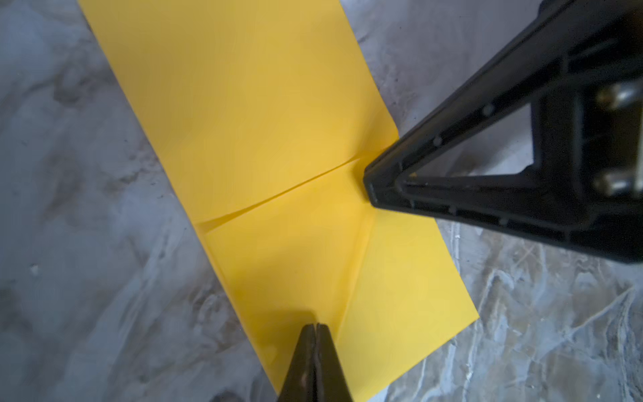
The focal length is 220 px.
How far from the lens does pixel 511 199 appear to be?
79 millimetres

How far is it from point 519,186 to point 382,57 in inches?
3.10

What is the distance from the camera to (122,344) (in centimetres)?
8.4

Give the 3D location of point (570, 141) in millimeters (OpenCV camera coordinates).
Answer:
(69, -18, 61)

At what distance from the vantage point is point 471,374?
0.114 m

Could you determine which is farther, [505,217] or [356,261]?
[356,261]

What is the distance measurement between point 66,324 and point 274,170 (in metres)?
0.091

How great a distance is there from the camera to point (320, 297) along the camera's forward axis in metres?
0.099

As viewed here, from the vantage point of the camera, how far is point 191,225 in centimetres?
9.0

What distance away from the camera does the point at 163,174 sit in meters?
0.088

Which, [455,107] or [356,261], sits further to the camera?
[356,261]

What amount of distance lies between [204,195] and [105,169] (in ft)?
0.117

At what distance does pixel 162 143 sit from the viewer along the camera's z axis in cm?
8.8

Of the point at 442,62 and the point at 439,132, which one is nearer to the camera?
the point at 439,132

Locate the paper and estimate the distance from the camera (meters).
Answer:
(265, 115), 0.096 meters

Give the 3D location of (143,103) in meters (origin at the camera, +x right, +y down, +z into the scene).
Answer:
(-0.067, -0.039, 0.087)

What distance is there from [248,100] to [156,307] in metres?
0.085

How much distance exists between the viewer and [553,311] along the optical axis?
126 millimetres
